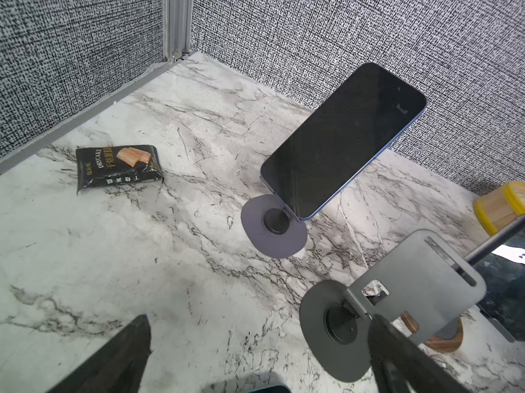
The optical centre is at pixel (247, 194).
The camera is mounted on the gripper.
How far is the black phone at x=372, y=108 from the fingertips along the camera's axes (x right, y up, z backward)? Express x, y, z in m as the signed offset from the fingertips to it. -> (0.103, 0.127, -0.100)
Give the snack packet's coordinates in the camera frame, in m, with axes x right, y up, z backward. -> (-0.140, 0.032, -0.218)
